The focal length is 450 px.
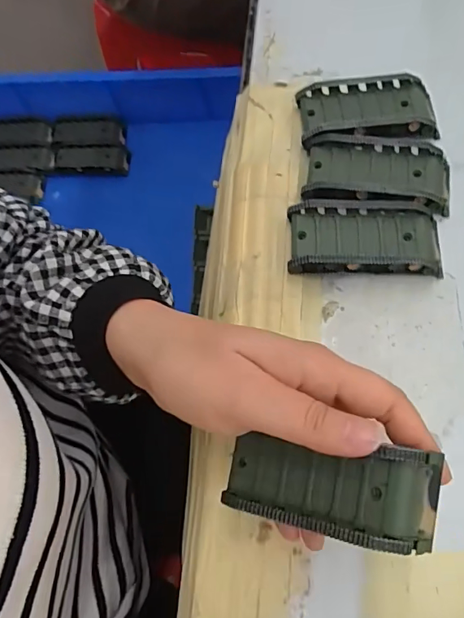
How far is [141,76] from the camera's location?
2.061 ft

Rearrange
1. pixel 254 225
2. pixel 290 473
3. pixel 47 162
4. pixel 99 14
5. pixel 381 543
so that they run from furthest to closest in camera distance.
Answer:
pixel 99 14 → pixel 47 162 → pixel 254 225 → pixel 290 473 → pixel 381 543

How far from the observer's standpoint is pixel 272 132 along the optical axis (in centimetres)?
33.7

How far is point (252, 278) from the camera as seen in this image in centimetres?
28.6

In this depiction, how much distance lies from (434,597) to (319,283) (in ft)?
0.61

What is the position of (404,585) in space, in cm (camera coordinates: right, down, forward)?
(9.0, 14.3, 20.8)

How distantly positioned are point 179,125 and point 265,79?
339mm

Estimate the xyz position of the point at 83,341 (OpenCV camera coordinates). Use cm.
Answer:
(-7.4, 1.9, 24.3)

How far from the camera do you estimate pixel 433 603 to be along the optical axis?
0.666 feet

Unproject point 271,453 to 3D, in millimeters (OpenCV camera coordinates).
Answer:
(20, 71, 210)

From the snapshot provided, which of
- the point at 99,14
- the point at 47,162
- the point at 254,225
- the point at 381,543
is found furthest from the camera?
the point at 99,14

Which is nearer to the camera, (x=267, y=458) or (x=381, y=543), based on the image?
(x=381, y=543)

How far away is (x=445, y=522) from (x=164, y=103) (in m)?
0.61

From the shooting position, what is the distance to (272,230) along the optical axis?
29.6cm

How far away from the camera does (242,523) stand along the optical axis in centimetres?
23.2

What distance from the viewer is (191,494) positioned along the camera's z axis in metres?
0.24

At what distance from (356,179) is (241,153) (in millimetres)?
88

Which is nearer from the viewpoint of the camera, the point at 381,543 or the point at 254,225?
the point at 381,543

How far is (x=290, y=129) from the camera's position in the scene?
1.094ft

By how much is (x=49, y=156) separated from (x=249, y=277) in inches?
19.29

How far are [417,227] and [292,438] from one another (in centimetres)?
17.0

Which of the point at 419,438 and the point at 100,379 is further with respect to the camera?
the point at 100,379

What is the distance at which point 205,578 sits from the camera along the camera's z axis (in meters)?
0.22
